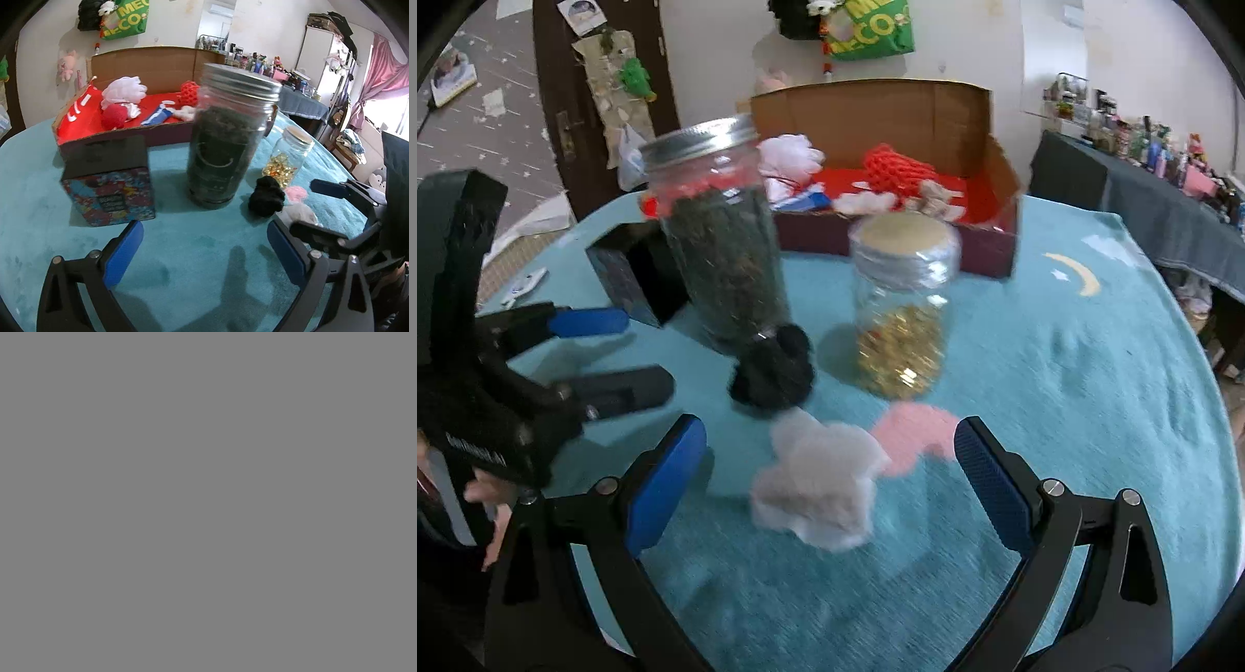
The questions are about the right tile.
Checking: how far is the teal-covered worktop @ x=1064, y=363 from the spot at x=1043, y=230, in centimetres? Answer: 20.0 cm
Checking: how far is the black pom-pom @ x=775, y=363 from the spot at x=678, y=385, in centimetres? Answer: 7.8 cm
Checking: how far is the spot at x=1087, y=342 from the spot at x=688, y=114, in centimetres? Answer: 198.6 cm
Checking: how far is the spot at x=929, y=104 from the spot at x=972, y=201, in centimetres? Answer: 16.1 cm
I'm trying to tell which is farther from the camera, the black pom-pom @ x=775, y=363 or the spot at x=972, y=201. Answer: The spot at x=972, y=201 is farther.
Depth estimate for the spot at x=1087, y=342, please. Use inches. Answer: 6.2 in or so.
